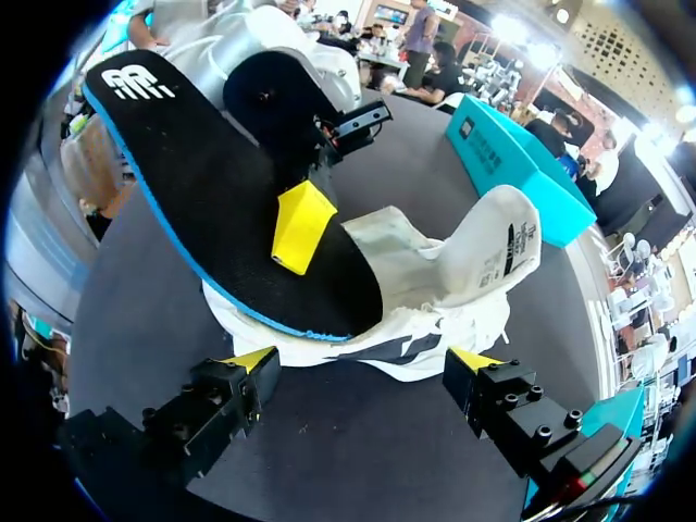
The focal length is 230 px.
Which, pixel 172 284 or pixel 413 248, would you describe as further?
pixel 172 284

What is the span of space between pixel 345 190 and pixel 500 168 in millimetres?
292

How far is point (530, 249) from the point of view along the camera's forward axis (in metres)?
0.089

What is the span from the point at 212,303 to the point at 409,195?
312 mm

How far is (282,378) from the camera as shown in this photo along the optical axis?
177 mm

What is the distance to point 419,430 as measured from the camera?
179 mm

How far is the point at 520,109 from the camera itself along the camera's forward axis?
2996 mm

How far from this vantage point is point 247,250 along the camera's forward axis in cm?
8.4

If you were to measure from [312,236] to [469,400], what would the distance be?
101 mm

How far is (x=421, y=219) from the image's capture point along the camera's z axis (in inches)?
12.63

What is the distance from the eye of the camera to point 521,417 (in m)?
0.045

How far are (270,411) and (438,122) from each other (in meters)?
0.791

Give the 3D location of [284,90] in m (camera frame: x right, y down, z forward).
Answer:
(-0.052, -0.117, 0.111)

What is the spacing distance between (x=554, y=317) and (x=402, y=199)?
349mm

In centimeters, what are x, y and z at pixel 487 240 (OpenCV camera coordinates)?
(7.6, -1.6, 12.6)

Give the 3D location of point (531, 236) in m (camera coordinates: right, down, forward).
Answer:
(0.084, -0.016, 0.092)

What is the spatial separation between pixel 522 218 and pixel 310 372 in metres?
0.200

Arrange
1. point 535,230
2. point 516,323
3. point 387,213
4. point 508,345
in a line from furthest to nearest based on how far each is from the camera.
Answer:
point 516,323 → point 508,345 → point 387,213 → point 535,230

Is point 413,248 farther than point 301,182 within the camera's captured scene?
Yes

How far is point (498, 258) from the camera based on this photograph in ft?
0.380

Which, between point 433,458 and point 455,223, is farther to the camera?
point 455,223

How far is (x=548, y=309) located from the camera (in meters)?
0.309

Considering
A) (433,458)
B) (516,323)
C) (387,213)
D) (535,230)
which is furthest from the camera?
(516,323)
